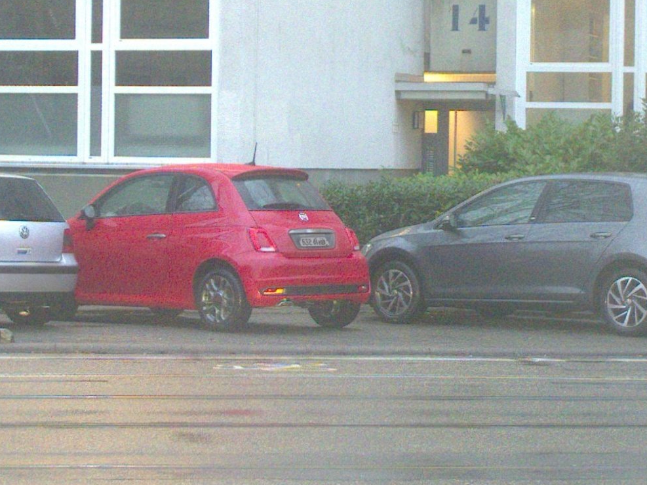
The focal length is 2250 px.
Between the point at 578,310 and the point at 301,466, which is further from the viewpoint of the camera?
the point at 578,310

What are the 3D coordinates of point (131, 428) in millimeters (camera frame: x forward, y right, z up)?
(12837, -1099, -1056)

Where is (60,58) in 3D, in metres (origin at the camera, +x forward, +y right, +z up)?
(34.50, -4.05, 2.81)

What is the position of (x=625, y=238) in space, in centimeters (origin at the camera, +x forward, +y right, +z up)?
(1994, 267, 4)

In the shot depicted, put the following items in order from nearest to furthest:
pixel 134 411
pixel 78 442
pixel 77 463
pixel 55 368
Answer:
pixel 77 463, pixel 78 442, pixel 134 411, pixel 55 368

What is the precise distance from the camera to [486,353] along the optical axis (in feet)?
60.4

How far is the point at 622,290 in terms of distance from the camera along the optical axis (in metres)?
20.0

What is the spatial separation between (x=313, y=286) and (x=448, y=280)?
198 centimetres

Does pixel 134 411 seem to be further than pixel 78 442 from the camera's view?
Yes

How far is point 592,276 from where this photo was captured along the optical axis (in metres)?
20.2

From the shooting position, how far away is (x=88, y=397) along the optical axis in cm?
1412

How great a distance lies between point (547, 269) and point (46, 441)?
9.16m

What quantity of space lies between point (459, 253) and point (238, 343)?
2.83 metres

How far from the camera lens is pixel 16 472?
10999mm

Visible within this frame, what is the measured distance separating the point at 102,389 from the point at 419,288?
6.94 metres

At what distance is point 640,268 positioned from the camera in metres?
20.0

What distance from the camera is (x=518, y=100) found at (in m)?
33.7

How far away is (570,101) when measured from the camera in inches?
1410

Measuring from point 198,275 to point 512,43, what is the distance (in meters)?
15.4

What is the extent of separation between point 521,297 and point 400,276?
1376mm

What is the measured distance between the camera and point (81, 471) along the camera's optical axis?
10946mm

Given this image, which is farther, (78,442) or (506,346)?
(506,346)

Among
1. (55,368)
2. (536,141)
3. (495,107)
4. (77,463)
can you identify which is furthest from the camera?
(495,107)
